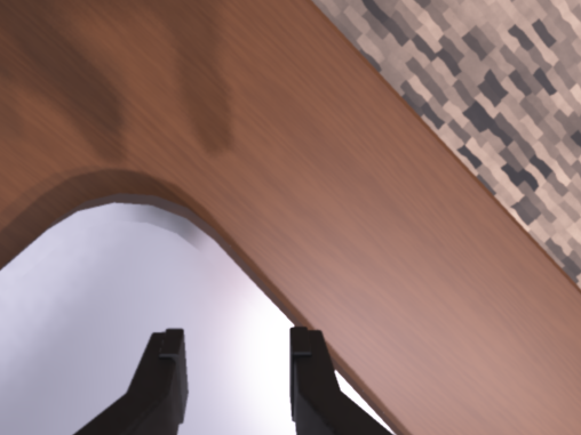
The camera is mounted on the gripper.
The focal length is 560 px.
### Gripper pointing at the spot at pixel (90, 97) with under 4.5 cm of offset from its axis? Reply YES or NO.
NO

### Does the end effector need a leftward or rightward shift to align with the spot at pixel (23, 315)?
Confirmed: left.

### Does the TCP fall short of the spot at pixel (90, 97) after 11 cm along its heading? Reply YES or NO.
NO

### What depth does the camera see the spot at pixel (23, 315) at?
I'd estimate 25.3 cm.

